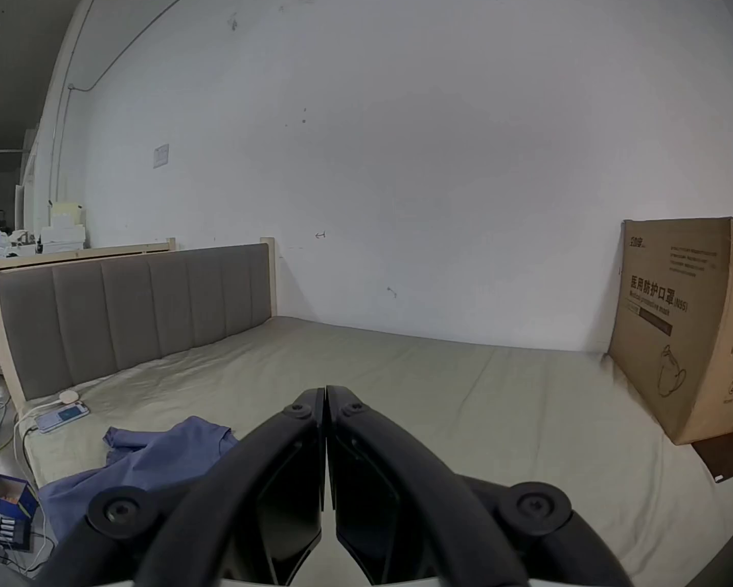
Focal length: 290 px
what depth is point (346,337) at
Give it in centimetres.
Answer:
around 114.5 cm
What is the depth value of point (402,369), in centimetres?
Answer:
around 88.2 cm
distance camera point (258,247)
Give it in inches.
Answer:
around 49.1 in
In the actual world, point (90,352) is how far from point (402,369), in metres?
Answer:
around 0.943 m
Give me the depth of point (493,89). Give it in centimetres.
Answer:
around 86.8 cm
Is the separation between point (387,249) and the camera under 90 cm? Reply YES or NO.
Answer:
NO
